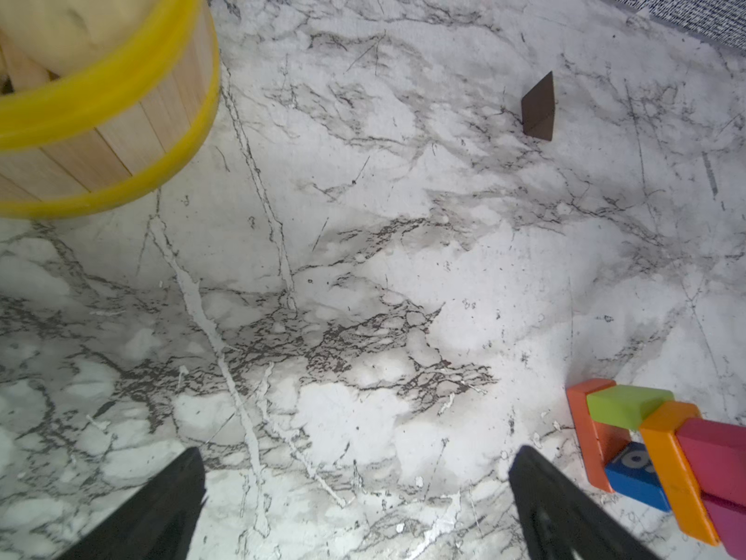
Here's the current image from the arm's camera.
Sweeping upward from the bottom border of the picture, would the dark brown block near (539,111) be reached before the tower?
No
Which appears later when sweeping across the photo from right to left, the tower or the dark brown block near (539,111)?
The dark brown block
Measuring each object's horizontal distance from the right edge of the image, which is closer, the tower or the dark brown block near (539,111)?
The tower
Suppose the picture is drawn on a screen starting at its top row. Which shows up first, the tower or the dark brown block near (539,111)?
The dark brown block
